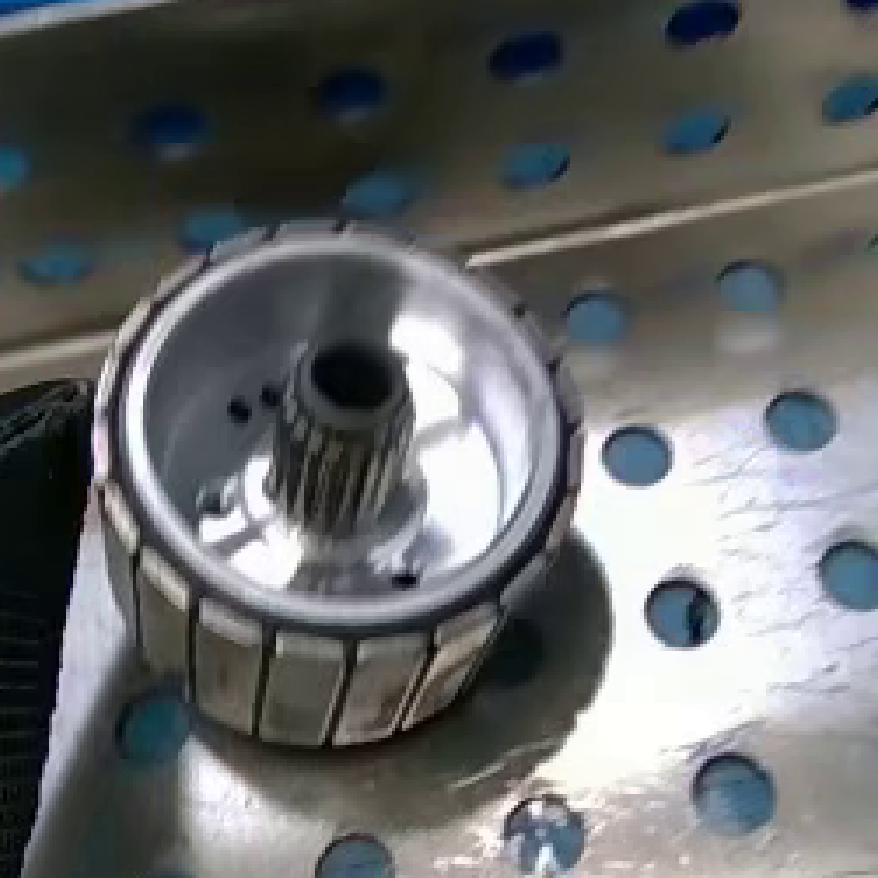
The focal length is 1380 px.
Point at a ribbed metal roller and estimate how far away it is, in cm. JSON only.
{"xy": [334, 414], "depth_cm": 8.2}
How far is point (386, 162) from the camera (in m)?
0.117
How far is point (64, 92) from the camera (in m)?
0.103
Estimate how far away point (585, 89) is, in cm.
11.4
